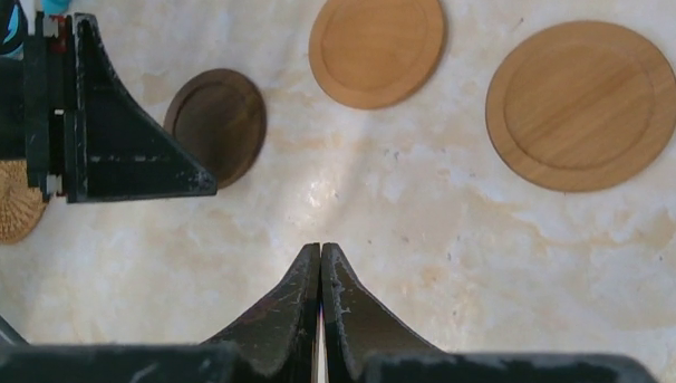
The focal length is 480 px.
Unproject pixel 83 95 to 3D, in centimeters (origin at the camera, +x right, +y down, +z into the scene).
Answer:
(-13.4, -5.1, 25.1)

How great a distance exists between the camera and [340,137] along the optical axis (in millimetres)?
308

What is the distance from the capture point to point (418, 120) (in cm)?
28.8

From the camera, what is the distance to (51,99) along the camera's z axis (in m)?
0.24

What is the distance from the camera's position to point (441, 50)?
28.3cm

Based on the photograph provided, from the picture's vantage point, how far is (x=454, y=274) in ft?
0.88

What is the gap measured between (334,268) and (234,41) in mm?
279

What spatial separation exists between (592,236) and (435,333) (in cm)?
9.6

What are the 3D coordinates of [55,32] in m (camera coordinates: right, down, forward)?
(-0.144, -0.081, 0.242)

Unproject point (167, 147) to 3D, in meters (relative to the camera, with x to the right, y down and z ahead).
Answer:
(-0.101, -0.026, 0.285)

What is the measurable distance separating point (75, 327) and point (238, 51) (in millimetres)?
256

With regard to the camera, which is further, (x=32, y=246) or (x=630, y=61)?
(x=32, y=246)

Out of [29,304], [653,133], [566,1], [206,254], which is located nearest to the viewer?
[653,133]

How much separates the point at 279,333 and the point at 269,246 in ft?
0.79

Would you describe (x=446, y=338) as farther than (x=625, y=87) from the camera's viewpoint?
Yes

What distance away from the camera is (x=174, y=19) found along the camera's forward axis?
384 mm

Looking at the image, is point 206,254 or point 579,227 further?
point 206,254

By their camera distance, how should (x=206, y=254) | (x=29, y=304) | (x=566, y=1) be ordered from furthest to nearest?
(x=29, y=304), (x=206, y=254), (x=566, y=1)

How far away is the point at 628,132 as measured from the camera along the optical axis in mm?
235

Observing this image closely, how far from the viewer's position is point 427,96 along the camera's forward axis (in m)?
0.29

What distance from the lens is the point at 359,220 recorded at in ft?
0.97

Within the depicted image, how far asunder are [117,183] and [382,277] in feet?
0.53

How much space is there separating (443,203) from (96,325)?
0.29m
